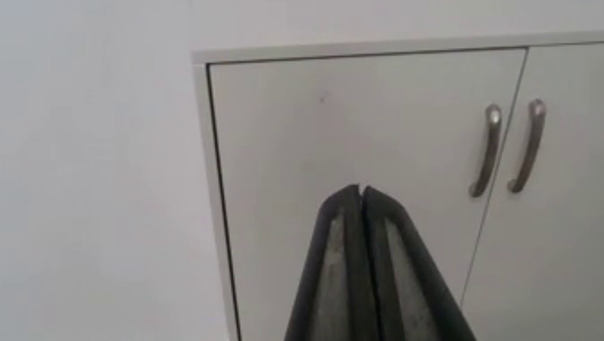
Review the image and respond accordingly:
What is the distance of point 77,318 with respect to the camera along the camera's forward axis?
3.132ft

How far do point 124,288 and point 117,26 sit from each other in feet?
1.406

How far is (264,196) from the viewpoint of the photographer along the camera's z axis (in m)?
0.497

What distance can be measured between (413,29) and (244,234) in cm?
22.1

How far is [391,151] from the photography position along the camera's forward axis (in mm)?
496

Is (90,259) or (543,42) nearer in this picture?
(543,42)

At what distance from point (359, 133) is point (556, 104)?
0.171 metres

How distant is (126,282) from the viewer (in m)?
0.923

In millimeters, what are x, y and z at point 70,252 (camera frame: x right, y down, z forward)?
(-347, 124, 874)

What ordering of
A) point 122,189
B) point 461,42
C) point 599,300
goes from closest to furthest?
point 461,42 < point 599,300 < point 122,189

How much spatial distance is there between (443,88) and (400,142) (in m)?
0.056

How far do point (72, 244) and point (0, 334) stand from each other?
0.243 meters

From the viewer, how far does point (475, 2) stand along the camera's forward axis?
0.500m

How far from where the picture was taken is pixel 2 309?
0.923 m

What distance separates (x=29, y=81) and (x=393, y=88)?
0.478 metres

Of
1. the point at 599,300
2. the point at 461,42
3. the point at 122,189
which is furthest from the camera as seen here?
the point at 122,189

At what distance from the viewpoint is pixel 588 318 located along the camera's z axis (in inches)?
26.80

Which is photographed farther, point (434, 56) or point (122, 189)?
point (122, 189)

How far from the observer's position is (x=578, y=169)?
1.774ft

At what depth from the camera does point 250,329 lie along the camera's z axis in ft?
1.954

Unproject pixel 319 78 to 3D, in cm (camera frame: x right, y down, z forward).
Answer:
(1.3, -6.8, 44.5)

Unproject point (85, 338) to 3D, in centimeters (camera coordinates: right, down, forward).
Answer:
(-37.4, 28.9, 98.5)
